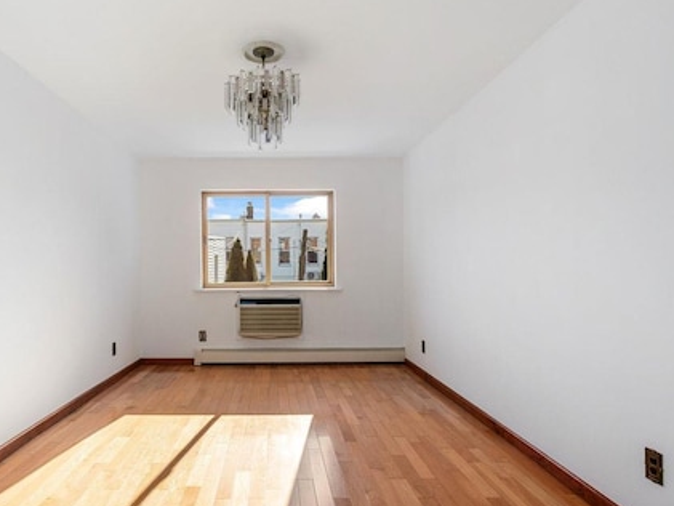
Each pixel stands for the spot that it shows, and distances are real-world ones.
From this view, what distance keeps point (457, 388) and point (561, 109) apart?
2.23 m

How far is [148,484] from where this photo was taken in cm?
221

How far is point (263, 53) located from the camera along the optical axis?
2.65m

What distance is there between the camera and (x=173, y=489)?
2.17 m

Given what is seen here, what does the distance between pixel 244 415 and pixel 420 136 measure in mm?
3012

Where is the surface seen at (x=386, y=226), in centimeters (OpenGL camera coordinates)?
(53, 29, -549)

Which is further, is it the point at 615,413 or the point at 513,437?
the point at 513,437

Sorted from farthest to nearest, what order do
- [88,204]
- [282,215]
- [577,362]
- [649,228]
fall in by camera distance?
[282,215], [88,204], [577,362], [649,228]

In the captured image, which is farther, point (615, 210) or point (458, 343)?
point (458, 343)

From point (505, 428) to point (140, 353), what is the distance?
12.4ft

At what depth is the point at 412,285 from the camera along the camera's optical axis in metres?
5.16

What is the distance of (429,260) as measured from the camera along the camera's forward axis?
463 centimetres

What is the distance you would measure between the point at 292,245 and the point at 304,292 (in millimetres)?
581

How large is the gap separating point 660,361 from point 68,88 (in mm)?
3589

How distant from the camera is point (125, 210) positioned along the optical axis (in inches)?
183

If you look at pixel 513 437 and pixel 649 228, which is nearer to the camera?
pixel 649 228

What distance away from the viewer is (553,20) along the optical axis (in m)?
2.56

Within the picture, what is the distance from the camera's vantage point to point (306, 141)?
4611 millimetres

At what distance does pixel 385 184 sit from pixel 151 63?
127 inches

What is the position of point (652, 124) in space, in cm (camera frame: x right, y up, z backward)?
(117, 48, -198)

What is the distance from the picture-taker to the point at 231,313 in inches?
204

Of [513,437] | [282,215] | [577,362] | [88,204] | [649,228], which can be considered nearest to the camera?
[649,228]

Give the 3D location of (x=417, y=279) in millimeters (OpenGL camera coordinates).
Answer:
(787, -277, -5000)
